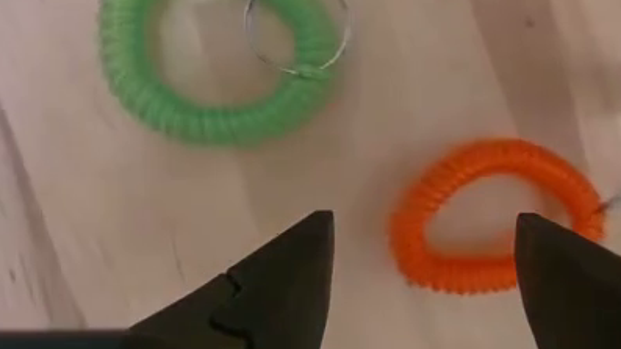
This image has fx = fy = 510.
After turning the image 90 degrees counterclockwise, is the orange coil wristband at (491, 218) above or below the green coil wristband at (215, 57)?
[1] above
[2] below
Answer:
1
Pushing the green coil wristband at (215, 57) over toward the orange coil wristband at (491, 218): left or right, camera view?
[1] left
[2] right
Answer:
2
